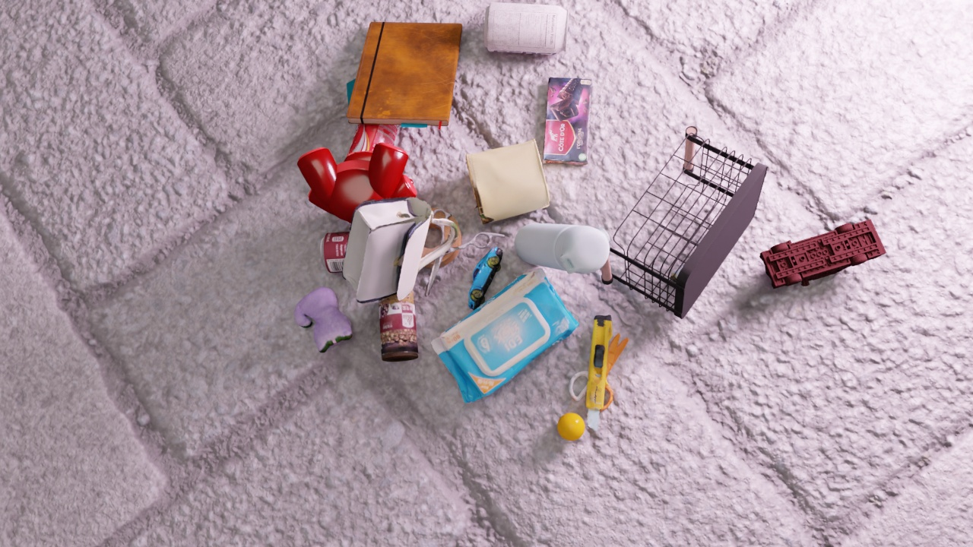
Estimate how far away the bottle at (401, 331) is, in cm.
106.3
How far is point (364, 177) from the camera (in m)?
0.986
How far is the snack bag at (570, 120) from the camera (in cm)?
115.2
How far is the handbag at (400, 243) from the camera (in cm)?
100.6
